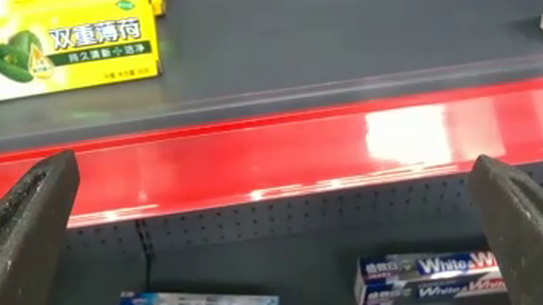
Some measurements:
<question>Measure the surface at [31, 254] to the surface at [440, 11], straight line.</question>
<answer>Somewhere around 0.301 m.</answer>
<question>Camera-to-surface at [354, 274] range?</question>
<answer>0.652 m.</answer>
<question>Report the depth value at the surface at [79, 267].</question>
<answer>Estimated at 0.640 m.</answer>
<question>Is the surface at [31, 254] located more distant from the camera compared to the surface at [480, 290]?</question>
<answer>no</answer>
<question>Is the surface at [496, 287] in excess of 1 m from the lens?</question>
<answer>no</answer>
<question>Of the two, the surface at [440, 11] and the surface at [489, 193], which one is farther back?</question>
<answer>The surface at [440, 11] lies farther out.</answer>
